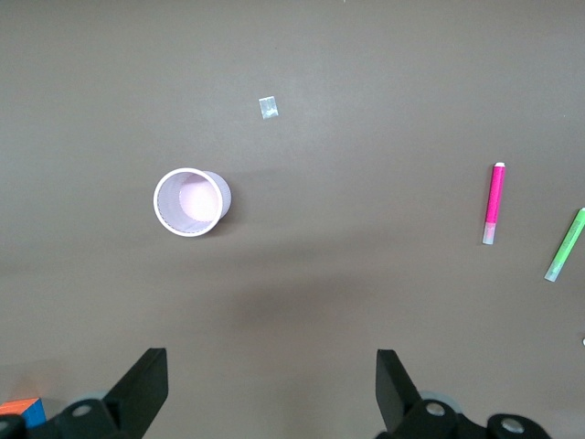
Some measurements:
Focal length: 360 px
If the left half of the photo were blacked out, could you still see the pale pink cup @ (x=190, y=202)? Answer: no
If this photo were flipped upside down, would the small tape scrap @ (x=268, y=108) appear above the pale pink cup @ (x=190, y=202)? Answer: no
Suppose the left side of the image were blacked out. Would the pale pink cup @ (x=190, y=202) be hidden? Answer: yes
